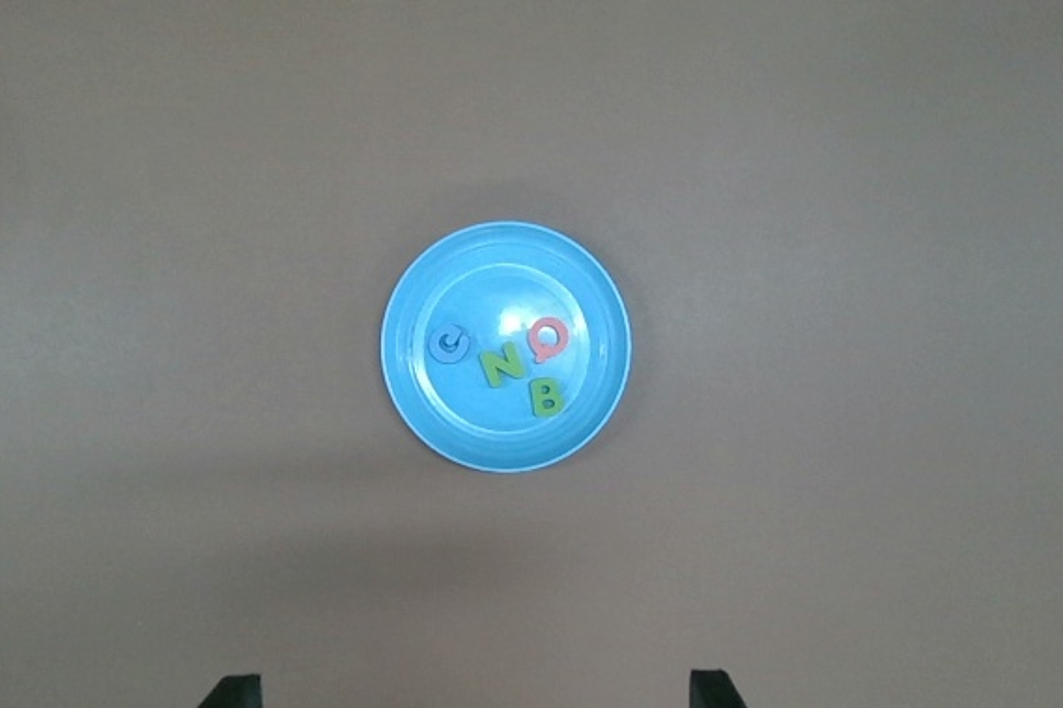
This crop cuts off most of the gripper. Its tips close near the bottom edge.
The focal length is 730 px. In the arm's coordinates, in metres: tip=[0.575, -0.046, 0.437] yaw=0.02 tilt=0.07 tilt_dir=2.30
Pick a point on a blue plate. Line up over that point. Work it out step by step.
Blue plate: pixel (505, 325)
Spot straight below the gripper: (528, 462)
Offset right in the picture ≈ -0.018 m
Offset up in the picture ≈ 0.108 m
Picture right, in the arm's axes = (cos(yaw), sin(yaw)) = (cos(0.02), sin(0.02)) = (1.000, 0.020)
Picture up, in the arm's axes = (-sin(yaw), cos(yaw)) = (-0.020, 1.000)
Move = offset right × picture right + offset up × picture up = -0.018 × (1.000, 0.020) + 0.108 × (-0.020, 1.000) = (-0.020, 0.108) m
Goal = tip + move = (0.575, -0.046) + (-0.020, 0.108) = (0.555, 0.062) m
Distance to move = √((-0.020)² + 0.108²) = 0.110 m
Already lined up (within 0.02 m)? 0.110 ≥ 0.02, so no
